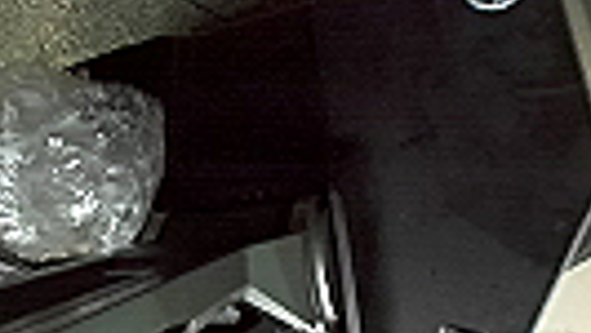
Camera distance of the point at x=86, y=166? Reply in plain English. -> The range from the camera to the point at x=86, y=166 is 10.1 inches.
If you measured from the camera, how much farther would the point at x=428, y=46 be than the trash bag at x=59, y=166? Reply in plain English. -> The depth of the point at x=428, y=46 minus the depth of the trash bag at x=59, y=166 comes out to 6.0 inches.
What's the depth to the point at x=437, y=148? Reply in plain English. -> The point at x=437, y=148 appears at a camera distance of 15.3 inches.
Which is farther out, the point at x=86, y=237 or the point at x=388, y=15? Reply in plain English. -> In terms of distance to the camera, between the point at x=86, y=237 and the point at x=388, y=15 the larger belongs to the point at x=388, y=15.
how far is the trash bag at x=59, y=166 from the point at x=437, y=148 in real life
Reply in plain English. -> The vector from the point at x=437, y=148 to the trash bag at x=59, y=166 has a length of 12.5 inches.
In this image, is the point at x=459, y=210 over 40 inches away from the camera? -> No.
